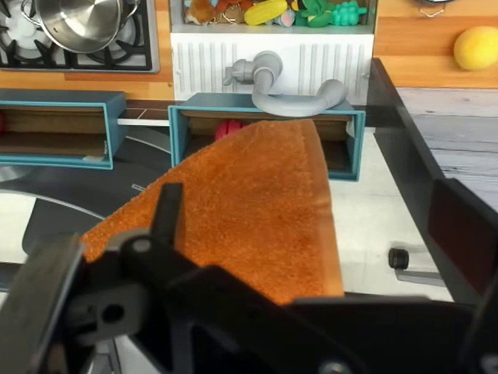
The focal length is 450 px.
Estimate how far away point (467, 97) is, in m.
0.662
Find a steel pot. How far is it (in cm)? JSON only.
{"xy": [78, 4], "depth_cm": 67.0}
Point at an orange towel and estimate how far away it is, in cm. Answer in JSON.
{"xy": [259, 232], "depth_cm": 30.1}
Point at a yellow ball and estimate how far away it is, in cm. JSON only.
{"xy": [480, 46], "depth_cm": 63.4}
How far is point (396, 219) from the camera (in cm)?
136.0
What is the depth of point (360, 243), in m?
1.414
